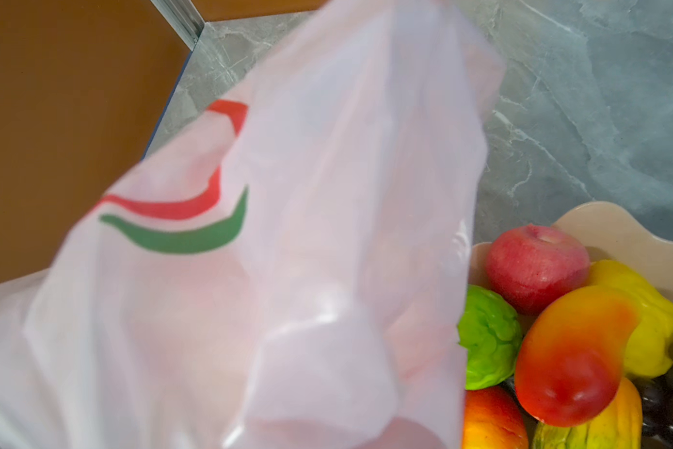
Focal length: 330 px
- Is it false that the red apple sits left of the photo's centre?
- Yes
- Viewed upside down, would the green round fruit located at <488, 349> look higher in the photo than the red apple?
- Yes
